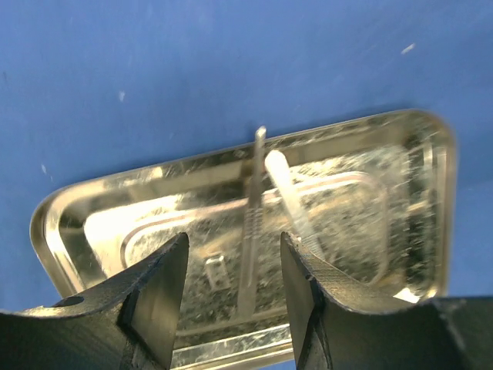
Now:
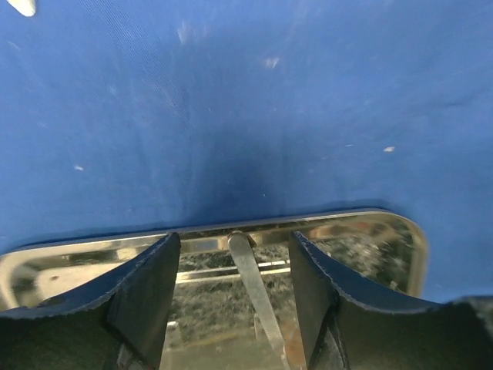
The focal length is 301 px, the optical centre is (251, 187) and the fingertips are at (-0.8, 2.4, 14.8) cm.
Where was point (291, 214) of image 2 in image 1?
[323, 124]
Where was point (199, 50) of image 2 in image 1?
out of view
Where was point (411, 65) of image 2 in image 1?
out of view
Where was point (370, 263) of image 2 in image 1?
[401, 173]
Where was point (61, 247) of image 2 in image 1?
[103, 181]
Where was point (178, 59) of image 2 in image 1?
out of view
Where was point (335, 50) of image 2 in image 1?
out of view
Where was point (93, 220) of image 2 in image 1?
[135, 150]
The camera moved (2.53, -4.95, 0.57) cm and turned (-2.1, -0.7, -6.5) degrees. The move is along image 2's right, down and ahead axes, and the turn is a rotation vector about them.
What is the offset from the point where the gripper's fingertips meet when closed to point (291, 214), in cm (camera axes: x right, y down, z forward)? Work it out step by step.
Same point in image 1: (323, 124)
Lens distortion: small
Corrected for the turn = (323, 124) rotated by (2.1, 0.7, 6.5) degrees = (335, 121)
Shift in y = 121 − 214 = -93 px
Pixels from centre = 121 − 187 = -66 px
Depth = (focal length × move down − pixels from centre × move ahead) ÷ shift = (301 × (-4.95) − (-66) × 0.57) ÷ (-93) = (-1489.95 − (-37.62)) ÷ (-93) = -1452.33 ÷ (-93) = 15.6 cm
Right of the camera = (x − centre x) × depth ÷ focal length = (291 − 251) × 15.6 ÷ 301 = 2.1 cm
Down from the camera = (y − centre y) × depth ÷ focal length = (214 − 187) × 15.6 ÷ 301 = 1.4 cm
Offset = (right, down, depth) − fingertips = (2.1, 1.4, 15.6) − (-0.8, 2.4, 14.8) = (2.9, -1.0, 0.8) cm
Is that point where the fingertips would close? maybe
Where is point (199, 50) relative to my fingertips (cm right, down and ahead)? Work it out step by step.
Same point in image 1: out of view, so can't triangulate
Estimated depth ≈ 12.9 cm
Right of the camera = (x − centre x) × depth ÷ focal length = (199 − 251) × 12.9 ÷ 301 = -2.2 cm
Down from the camera = (y − centre y) × depth ÷ focal length = (50 − 187) × 12.9 ÷ 301 = -5.9 cm
Offset = (right, down, depth) − fingertips = (-2.2, -5.9, 12.9) − (-0.8, 2.4, 14.8) = (-1.4, -8.3, -1.9) cm
Is that point where the fingertips would close? no
